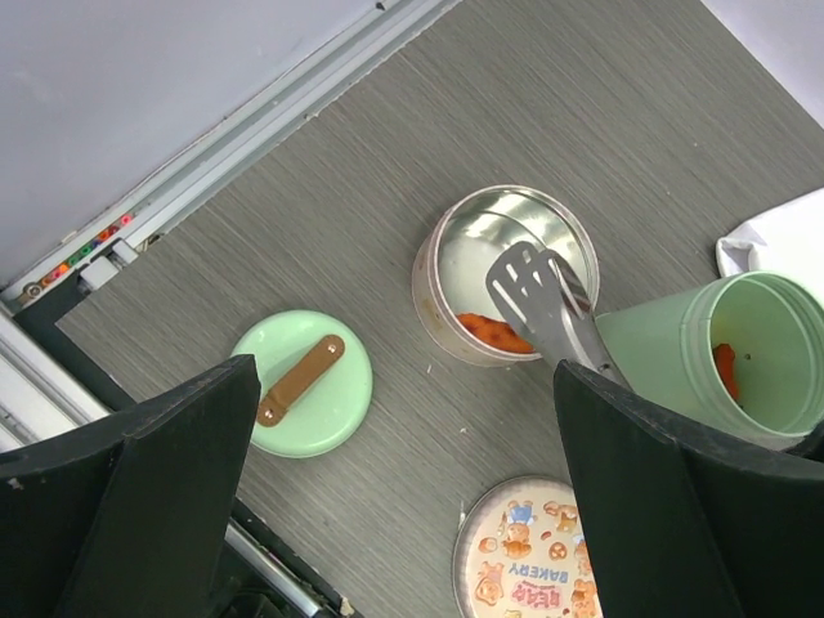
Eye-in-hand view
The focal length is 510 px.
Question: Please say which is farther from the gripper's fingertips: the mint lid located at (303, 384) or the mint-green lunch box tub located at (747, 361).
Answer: mint-green lunch box tub

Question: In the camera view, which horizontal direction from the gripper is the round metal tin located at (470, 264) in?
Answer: right

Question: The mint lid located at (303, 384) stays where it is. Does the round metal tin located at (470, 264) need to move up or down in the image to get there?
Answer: down

